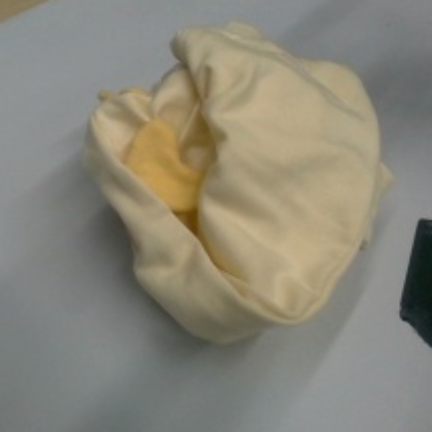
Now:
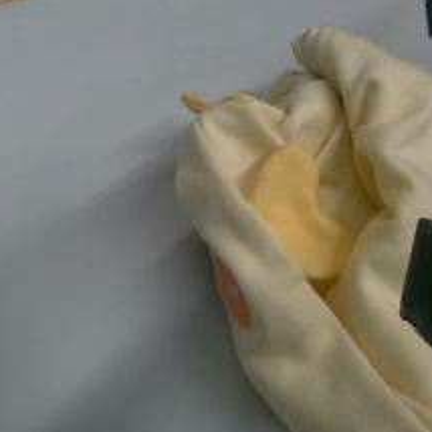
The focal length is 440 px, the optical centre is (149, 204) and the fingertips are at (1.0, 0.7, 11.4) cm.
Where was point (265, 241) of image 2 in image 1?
[138, 189]
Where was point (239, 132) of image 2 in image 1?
[120, 116]
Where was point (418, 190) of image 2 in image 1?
[231, 139]
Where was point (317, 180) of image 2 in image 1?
[178, 143]
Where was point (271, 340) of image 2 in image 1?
[147, 254]
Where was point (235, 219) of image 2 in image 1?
[116, 177]
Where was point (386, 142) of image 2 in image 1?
[213, 109]
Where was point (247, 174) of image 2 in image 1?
[127, 146]
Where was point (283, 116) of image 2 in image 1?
[150, 100]
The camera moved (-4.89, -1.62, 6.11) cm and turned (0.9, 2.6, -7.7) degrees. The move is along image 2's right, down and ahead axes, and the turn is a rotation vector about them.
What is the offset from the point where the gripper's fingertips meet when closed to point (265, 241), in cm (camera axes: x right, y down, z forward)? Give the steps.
Match in image 1: (138, 189)
Lens distortion: small
Corrected for the turn = (138, 189) rotated by (-0.9, -2.6, 7.7) degrees = (120, 193)
Parallax in x = 120 - 265 = -145 px
Pixels from centre = 120 - 149 = -29 px
Depth = (focal length * move right - pixels from centre * move ahead) / parallax = (440 * (-4.89) - (-29) * 6.11) / (-145) = (-2151.6 - (-177.19)) / (-145) = -1974.41 / (-145) = 13.6 cm
Right of the camera = (x - centre x) * depth / focal length = (265 - 149) * 13.6 / 440 = 3.6 cm
Down from the camera = (y - centre y) * depth / focal length = (241 - 204) * 13.6 / 440 = 1.1 cm
Offset = (right, down, depth) - fingertips = (3.6, 1.1, 13.6) - (1.0, 0.7, 11.4) = (2.6, 0.4, 2.2) cm
Between the fingers? no
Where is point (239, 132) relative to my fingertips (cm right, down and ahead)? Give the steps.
Match in image 1: (120, 116)
Lens distortion: small
Corrected for the turn = (120, 116) rotated by (-0.9, -2.6, 7.7) degrees = (112, 118)
Parallax in x = 112 - 239 = -127 px
Pixels from centre = 112 - 149 = -37 px
Depth = (focal length * move right - pixels from centre * move ahead) / parallax = (440 * (-4.89) - (-37) * 6.11) / (-127) = (-2151.6 - (-226.07)) / (-127) = -1925.53 / (-127) = 15.2 cm
Right of the camera = (x - centre x) * depth / focal length = (239 - 149) * 15.2 / 440 = 3.1 cm
Down from the camera = (y - centre y) * depth / focal length = (132 - 204) * 15.2 / 440 = -2.5 cm
Offset = (right, down, depth) - fingertips = (3.1, -2.5, 15.2) - (1.0, 0.7, 11.4) = (2.1, -3.2, 3.8) cm
Between the fingers? no
